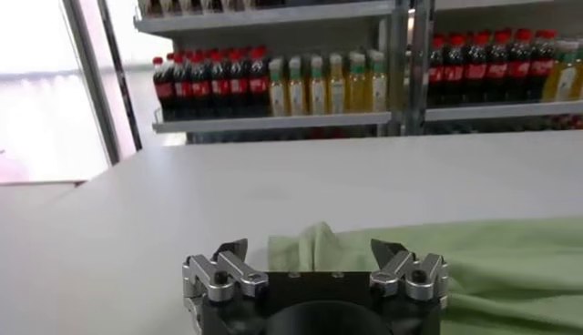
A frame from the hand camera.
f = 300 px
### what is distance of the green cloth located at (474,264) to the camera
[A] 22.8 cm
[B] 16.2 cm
A

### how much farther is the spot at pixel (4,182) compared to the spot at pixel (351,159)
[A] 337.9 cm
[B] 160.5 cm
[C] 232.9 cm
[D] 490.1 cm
B

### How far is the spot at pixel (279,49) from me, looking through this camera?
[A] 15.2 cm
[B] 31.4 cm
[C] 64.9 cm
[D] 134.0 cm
D

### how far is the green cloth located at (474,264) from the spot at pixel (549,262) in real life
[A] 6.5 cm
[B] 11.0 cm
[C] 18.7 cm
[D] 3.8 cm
A

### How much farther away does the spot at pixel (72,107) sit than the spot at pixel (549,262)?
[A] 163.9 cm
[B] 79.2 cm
A

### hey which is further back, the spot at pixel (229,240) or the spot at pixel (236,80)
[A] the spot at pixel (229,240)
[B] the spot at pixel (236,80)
B

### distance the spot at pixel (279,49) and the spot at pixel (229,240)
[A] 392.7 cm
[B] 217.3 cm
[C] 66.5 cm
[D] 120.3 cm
D

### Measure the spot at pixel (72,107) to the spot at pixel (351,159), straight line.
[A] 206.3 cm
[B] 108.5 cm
A

